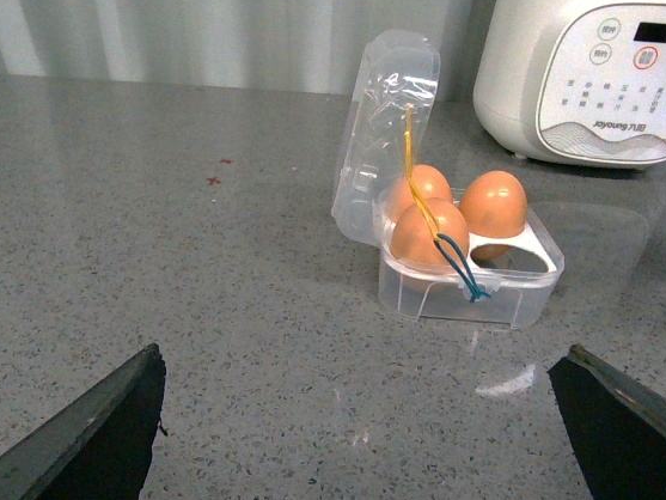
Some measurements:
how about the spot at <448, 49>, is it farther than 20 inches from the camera yep
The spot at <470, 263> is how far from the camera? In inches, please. 10.0
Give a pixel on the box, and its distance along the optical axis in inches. <466, 297>, 10.0 inches
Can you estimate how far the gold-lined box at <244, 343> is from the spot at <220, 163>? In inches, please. not in this picture
